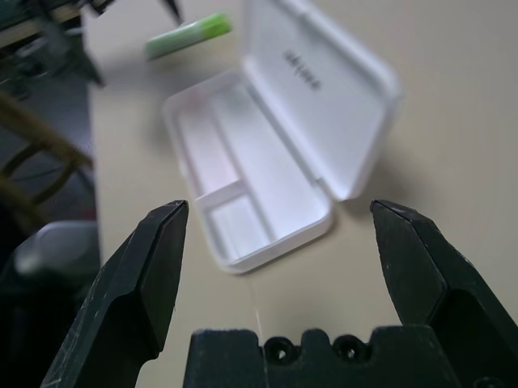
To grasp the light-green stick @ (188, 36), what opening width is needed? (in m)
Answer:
0.025 m.
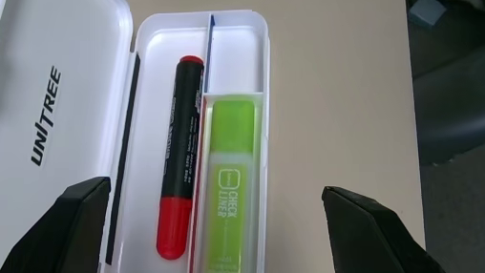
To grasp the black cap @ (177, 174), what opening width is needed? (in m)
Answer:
0.018 m.
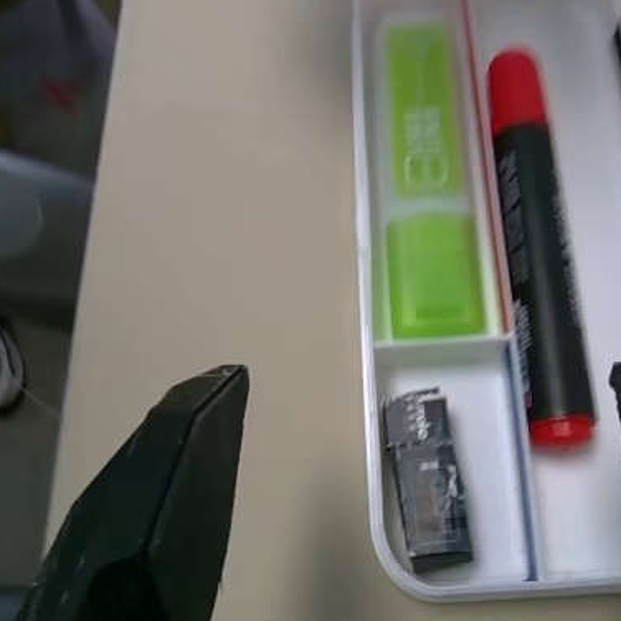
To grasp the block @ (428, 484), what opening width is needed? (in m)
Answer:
0.015 m.
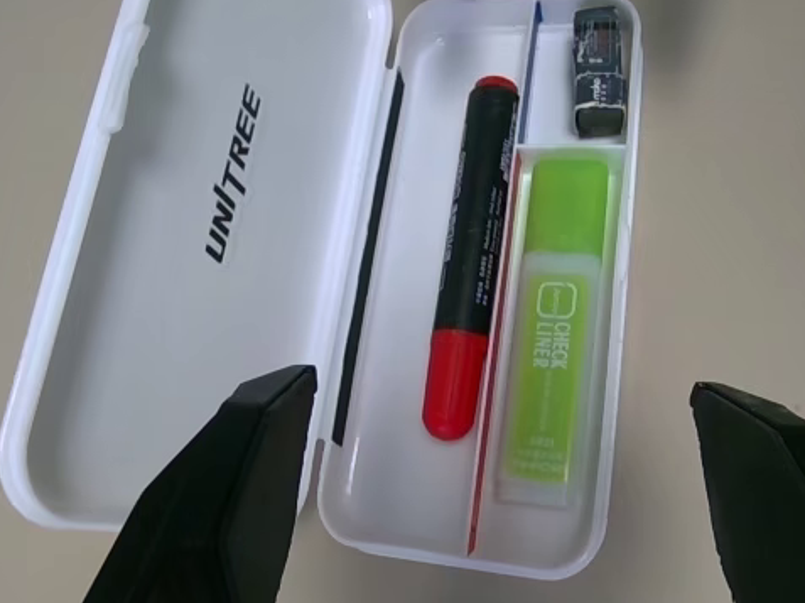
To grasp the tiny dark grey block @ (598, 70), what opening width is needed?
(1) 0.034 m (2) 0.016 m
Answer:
2
